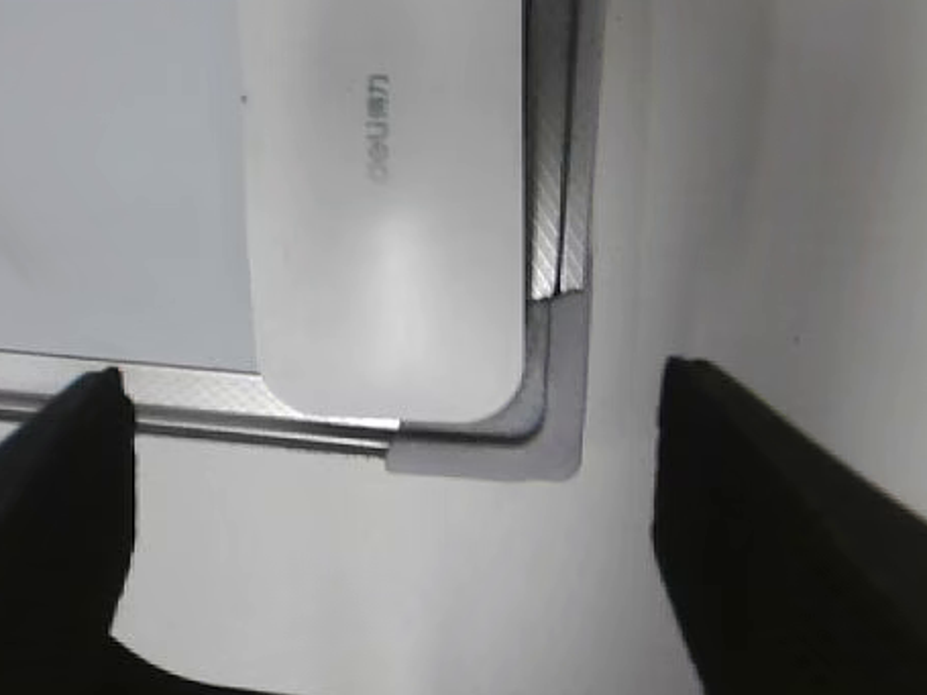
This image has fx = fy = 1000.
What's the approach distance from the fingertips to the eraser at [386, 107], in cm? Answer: Estimated 14.5 cm.
